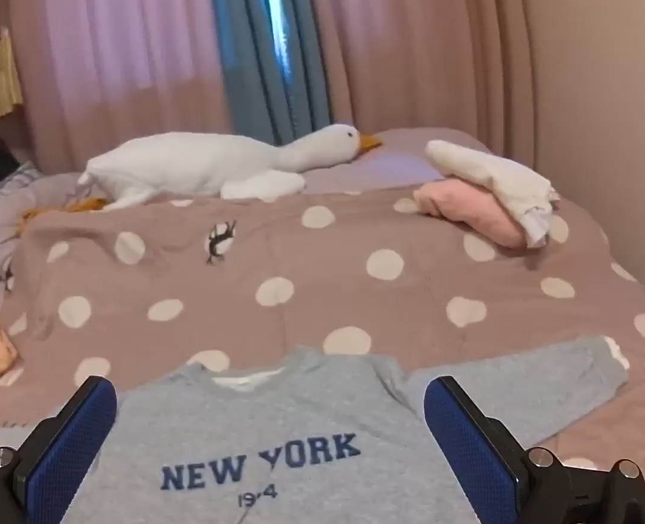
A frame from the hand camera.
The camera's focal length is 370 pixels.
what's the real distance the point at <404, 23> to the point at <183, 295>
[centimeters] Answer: Measured in 3D, the distance from the point at <404, 23> to the point at <183, 295> is 116.6 centimeters.
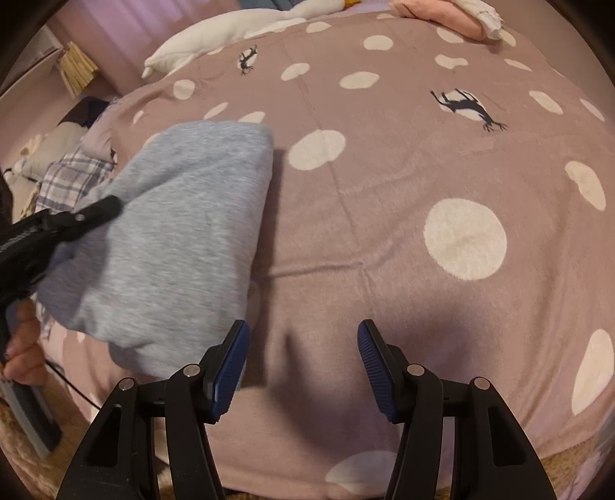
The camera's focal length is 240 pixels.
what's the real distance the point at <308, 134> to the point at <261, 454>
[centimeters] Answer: Measured in 3D, the distance from the point at <308, 134> to the point at <261, 454> is 31.5 centimeters.
